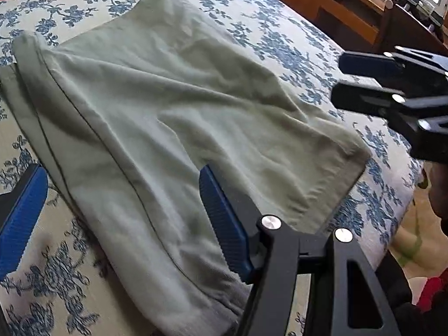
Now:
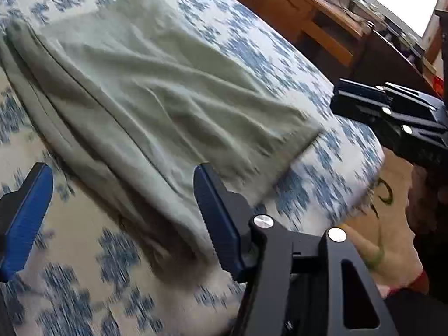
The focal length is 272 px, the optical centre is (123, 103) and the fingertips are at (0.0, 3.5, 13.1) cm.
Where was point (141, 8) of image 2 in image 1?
[162, 13]
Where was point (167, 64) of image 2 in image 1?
[198, 83]
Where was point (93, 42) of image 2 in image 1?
[111, 61]
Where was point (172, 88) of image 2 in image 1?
[206, 115]
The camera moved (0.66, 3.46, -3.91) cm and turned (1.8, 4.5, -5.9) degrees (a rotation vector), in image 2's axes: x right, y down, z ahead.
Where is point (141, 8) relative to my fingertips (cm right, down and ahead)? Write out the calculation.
Match in image 1: (162, 13)
Lens distortion: too large to triangulate
Depth by eye ≈ 32.6 cm
Right of the camera ≈ 2.3 cm
Down from the camera ≈ -11.9 cm
From the fingertips = (right, down, depth) − fingertips = (2.3, -11.9, 32.6) − (0.0, 3.5, 13.1) = (2.3, -15.4, 19.5) cm
If I closed now, would that point be between the fingertips? no
